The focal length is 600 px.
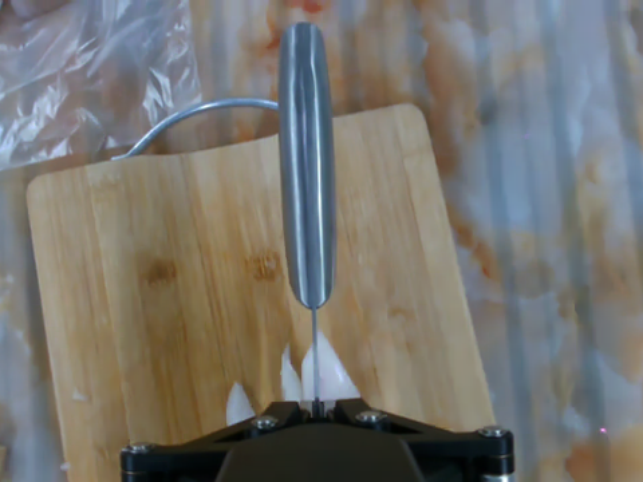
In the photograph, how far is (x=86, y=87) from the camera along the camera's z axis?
369mm

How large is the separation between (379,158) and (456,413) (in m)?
0.148

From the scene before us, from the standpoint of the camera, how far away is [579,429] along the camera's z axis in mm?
343

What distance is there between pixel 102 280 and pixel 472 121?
0.236 metres

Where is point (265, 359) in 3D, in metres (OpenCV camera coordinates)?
(-0.031, 0.066, 0.338)

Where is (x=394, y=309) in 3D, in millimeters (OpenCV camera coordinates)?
(41, 39, 338)

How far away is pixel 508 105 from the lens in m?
0.365

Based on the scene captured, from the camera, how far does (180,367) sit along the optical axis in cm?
33.9

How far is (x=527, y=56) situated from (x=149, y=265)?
0.841 feet

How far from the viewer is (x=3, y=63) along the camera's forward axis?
37.1 centimetres

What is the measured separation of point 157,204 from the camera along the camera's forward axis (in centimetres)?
35.1

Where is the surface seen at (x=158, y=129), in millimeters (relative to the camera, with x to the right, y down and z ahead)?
(-98, -67, 367)

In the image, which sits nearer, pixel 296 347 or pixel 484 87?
pixel 296 347

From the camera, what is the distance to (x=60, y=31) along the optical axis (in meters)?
0.376

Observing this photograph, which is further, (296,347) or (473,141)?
(473,141)

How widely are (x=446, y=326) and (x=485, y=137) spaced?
0.117 m

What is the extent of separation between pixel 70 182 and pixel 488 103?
252mm

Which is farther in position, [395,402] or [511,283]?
[511,283]

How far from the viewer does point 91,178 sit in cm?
35.4

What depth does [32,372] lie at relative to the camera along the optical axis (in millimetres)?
360

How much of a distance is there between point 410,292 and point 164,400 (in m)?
0.151
